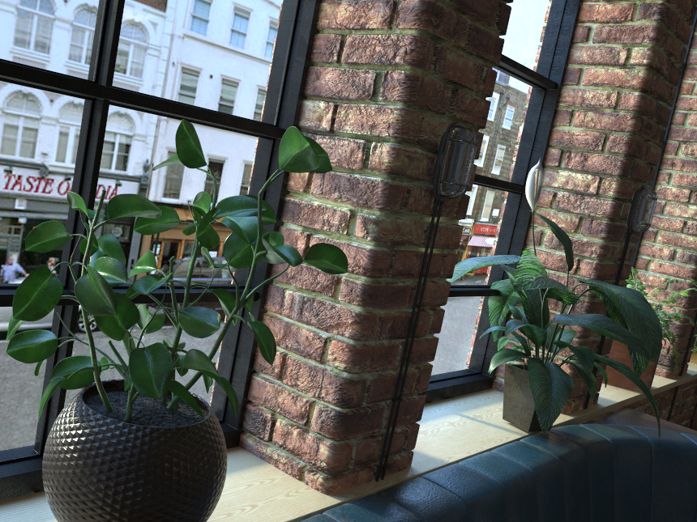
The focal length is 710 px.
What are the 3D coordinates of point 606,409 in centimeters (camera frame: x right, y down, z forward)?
(89, 52, 261)

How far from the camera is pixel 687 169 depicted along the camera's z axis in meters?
3.33

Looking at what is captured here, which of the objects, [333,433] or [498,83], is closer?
[333,433]

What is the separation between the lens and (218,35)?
130 centimetres

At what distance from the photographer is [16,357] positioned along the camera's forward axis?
3.37 feet

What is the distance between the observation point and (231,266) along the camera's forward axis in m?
1.21

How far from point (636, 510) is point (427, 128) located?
1.47 metres

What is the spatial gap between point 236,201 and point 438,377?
55.0 inches

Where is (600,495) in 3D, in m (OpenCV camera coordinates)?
(0.70, 0.66, 2.11)

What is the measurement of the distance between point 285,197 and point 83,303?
68 centimetres

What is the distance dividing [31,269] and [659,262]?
9.71 feet

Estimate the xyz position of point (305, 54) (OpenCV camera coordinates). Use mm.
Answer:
(-89, -415, 1433)

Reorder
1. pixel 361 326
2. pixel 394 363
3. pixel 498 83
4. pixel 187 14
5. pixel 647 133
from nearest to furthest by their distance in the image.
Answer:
pixel 187 14 → pixel 361 326 → pixel 394 363 → pixel 498 83 → pixel 647 133

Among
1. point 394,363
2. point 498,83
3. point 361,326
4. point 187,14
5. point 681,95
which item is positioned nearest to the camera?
point 187,14

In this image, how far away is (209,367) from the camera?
95 cm

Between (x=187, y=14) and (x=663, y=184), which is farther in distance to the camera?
(x=663, y=184)

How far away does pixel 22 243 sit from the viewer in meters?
1.08

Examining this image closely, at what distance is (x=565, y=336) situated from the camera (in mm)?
2177

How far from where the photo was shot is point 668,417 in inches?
138

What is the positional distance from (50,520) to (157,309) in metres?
0.38

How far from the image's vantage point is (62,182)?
3.63ft

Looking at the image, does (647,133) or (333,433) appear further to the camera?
(647,133)

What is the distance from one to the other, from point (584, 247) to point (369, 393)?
1.19 meters
